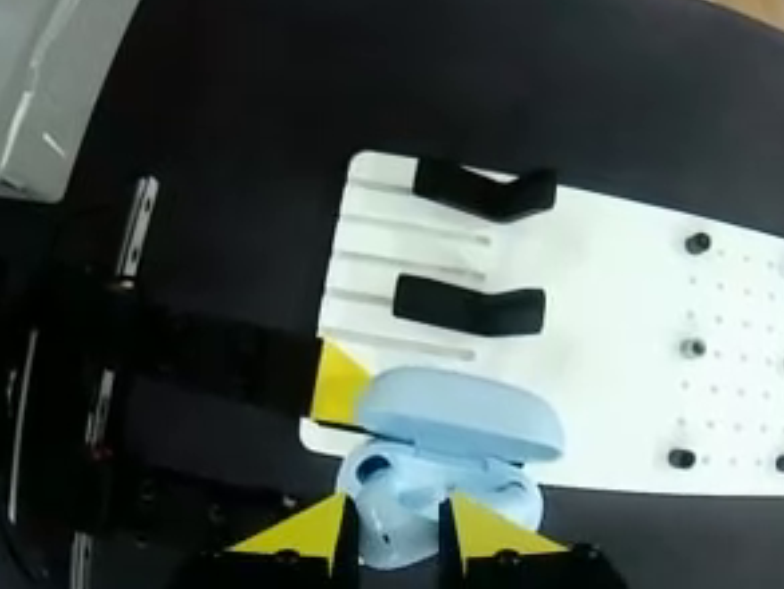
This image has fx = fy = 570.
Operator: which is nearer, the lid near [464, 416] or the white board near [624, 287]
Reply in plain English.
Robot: In this photo, of the lid near [464, 416] and the white board near [624, 287], the one closer to the camera is the lid.
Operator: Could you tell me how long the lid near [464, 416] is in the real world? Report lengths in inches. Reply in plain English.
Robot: The physical length of the lid near [464, 416] comes to roughly 1.7 in.
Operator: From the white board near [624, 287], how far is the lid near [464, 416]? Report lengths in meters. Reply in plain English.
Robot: Measured point to point, the white board near [624, 287] and the lid near [464, 416] are 0.203 m apart.
